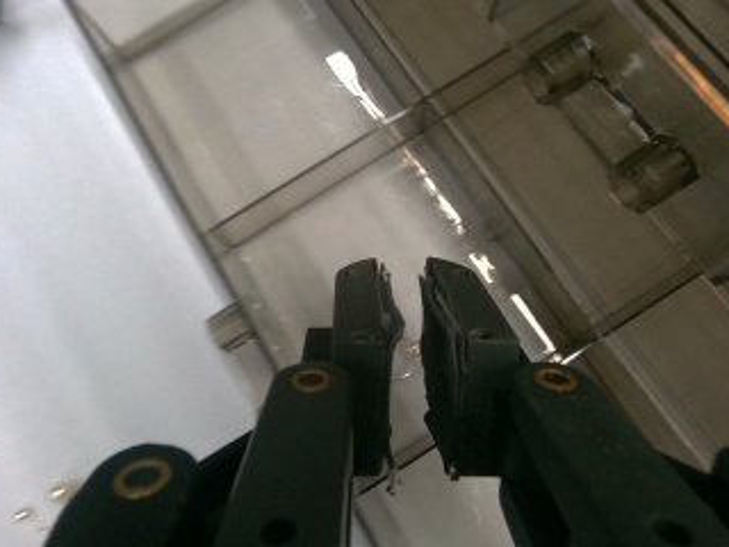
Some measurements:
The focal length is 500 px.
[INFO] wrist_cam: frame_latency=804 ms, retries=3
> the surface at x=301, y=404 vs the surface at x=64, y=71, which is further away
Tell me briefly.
The surface at x=64, y=71.
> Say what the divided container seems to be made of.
It seems to be made of clear plastic.
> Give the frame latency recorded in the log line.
804 ms
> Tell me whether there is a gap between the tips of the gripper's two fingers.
Yes, there is a narrow gap between the fingertips.
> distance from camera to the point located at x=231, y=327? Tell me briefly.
Looks like 0.118 m.
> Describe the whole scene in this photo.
A black two-fingered gripper reaches in from the bottom edge over a clear container divided into compartments. The container rests on a pale surface, and a few small shiny bits lie at the lower left. The right side of the view looks darker and brownish through the clear material.
